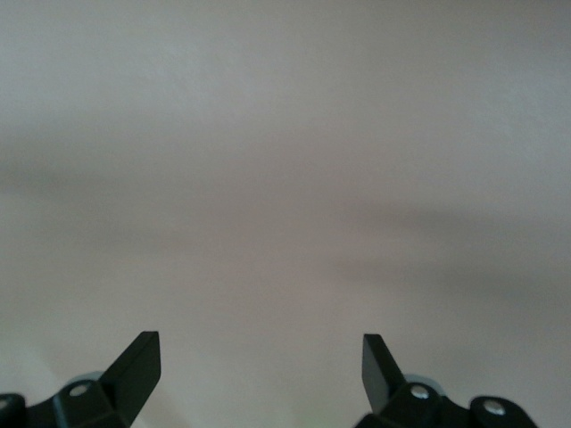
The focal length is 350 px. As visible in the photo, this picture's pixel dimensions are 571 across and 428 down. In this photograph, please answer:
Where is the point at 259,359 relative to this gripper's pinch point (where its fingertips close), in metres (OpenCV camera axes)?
(-0.040, 0.198, 0.449)

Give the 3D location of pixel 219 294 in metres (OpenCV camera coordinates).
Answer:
(-0.118, 0.136, 0.592)

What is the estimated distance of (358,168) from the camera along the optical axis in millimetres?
518

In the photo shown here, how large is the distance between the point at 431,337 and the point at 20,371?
30.86 inches

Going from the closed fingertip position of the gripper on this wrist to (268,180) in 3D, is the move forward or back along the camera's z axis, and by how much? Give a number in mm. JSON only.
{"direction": "forward", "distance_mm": 374}

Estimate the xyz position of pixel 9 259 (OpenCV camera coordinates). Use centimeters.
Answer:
(-50.8, 8.0, 62.4)

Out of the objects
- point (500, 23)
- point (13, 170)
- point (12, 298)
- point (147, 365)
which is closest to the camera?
point (147, 365)

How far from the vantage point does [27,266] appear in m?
0.623

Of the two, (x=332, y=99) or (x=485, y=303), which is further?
(x=485, y=303)

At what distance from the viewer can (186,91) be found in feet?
1.704

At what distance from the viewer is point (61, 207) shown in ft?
1.930

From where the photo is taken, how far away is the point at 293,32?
484 millimetres

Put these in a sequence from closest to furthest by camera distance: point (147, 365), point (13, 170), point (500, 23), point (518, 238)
point (147, 365) < point (500, 23) < point (518, 238) < point (13, 170)

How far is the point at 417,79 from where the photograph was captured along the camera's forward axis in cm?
48.1

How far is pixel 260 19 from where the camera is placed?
48.5 centimetres

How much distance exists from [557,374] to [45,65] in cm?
95.0

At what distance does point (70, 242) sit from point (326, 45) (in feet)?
1.757

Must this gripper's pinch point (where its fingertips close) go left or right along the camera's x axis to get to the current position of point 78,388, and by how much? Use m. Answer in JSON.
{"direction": "left", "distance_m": 0.053}

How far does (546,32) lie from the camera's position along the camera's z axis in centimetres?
45.1

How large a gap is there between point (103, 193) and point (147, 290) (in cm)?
18.3

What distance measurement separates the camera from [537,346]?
0.547 m

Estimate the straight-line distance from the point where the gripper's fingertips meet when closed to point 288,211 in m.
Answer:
0.387

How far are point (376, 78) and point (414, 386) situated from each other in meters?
0.461

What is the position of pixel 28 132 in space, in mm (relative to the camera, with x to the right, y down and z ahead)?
(-427, -137, 564)

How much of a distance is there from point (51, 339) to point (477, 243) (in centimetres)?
77.9

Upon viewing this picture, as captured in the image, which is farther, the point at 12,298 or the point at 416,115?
the point at 12,298

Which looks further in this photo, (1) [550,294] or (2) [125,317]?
(2) [125,317]
